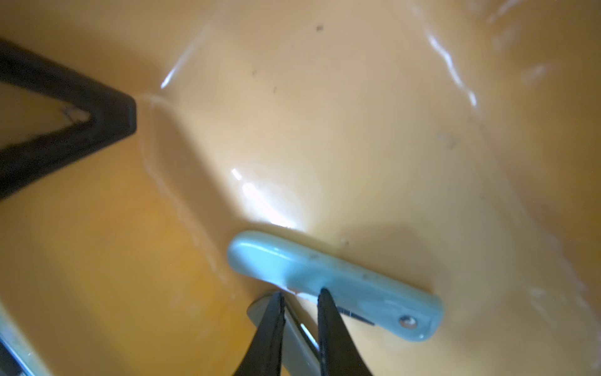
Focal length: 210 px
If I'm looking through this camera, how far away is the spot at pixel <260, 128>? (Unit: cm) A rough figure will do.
roughly 10 cm
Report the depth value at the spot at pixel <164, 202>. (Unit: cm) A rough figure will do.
roughly 11 cm
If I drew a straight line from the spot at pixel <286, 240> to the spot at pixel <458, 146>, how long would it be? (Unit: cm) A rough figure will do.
roughly 8 cm
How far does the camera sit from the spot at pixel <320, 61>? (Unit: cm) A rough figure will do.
roughly 8 cm
